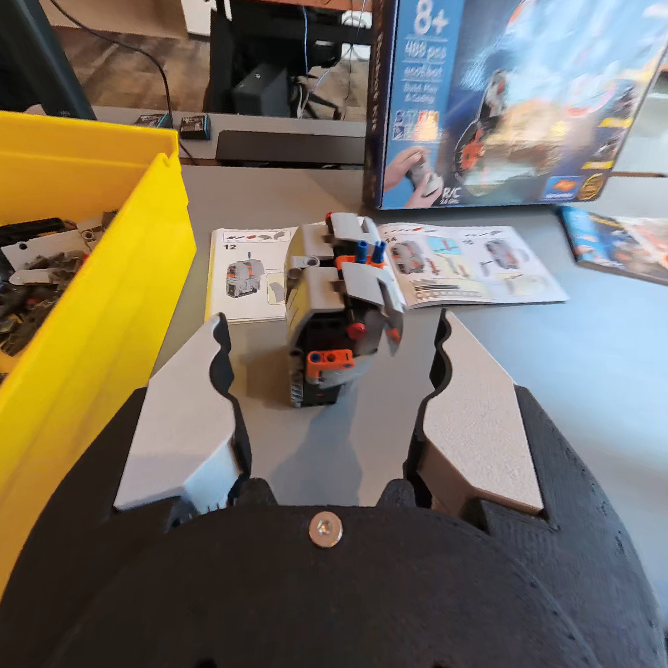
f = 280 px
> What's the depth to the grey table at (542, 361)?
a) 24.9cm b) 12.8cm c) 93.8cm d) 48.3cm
a
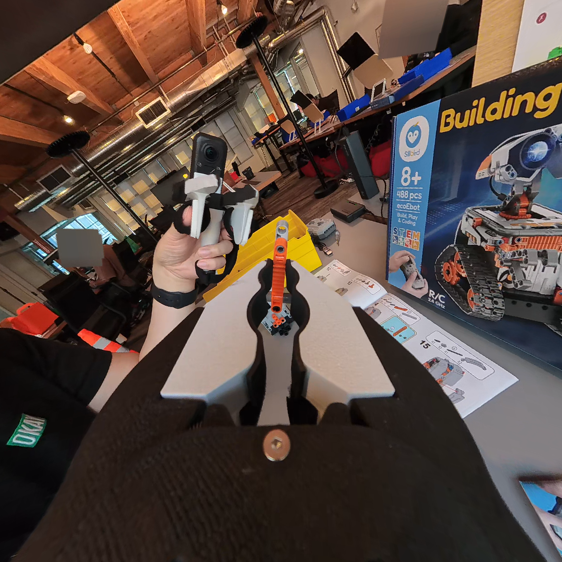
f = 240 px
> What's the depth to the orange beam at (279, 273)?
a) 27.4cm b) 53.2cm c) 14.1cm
c
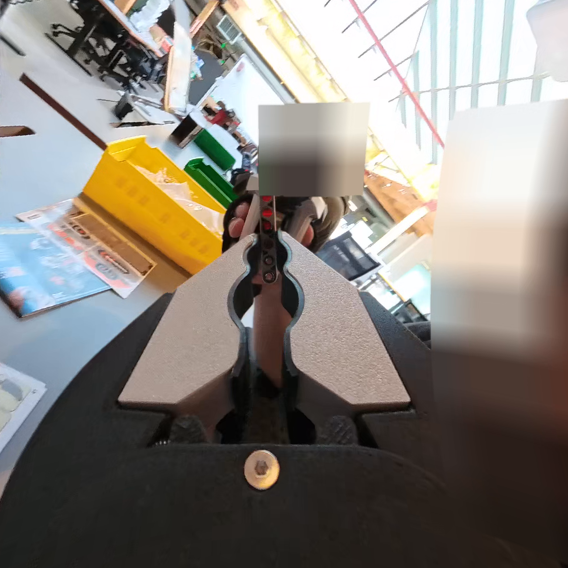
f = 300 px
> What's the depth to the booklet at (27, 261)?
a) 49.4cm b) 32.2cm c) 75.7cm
b
